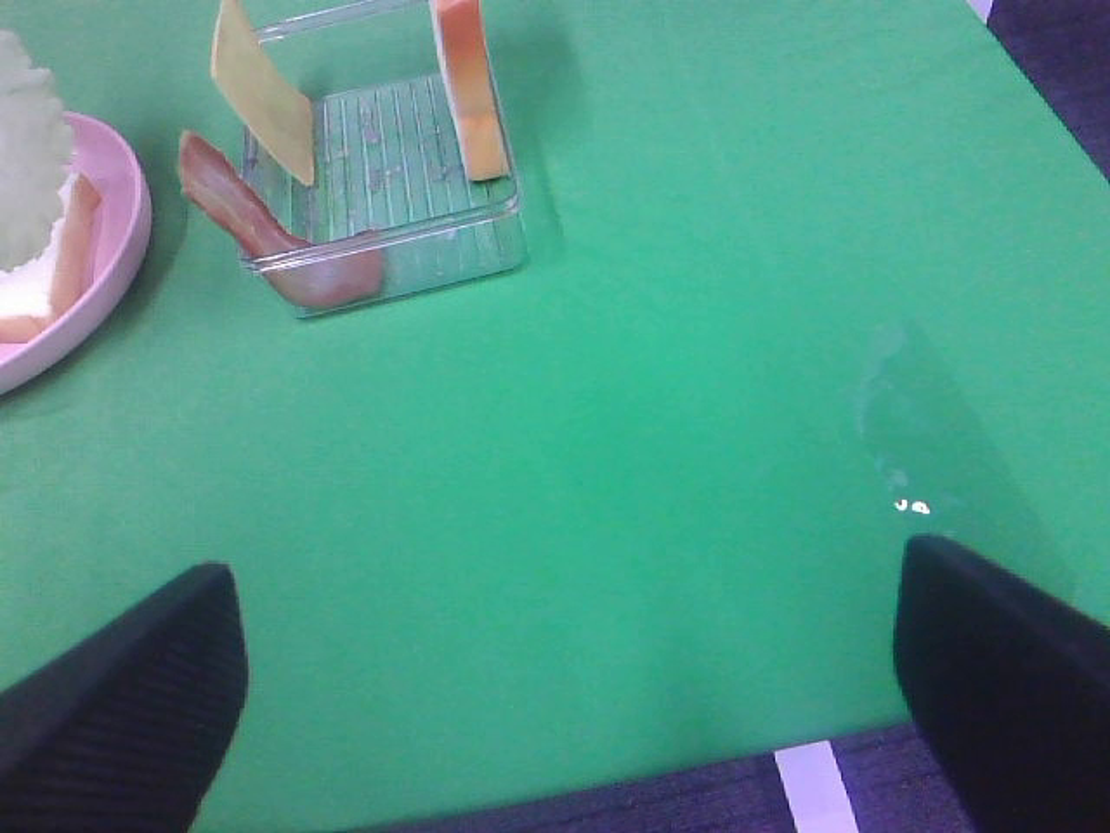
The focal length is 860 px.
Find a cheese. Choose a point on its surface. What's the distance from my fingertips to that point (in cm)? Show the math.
Where the fingertips would meet: at (556, 611), depth ≈ 12.0 cm
Cheese: at (457, 39), depth ≈ 39.0 cm
Ahead = object depth - fingertip depth = 39.0 - 12.0 = 27.0 cm
Right of the fingertips ≈ -4.4 cm
Down from the fingertips ≈ -18.7 cm
Straight-line distance = sqrt(ahead^2 + right^2 + down^2) = sqrt(27.0^2 + (-4.4)^2 + (-18.7)^2) = 33.1 cm
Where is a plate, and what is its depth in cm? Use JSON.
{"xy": [106, 160], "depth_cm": 49.8}
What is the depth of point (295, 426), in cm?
39.8
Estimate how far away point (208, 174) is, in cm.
38.3
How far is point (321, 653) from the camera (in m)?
0.338
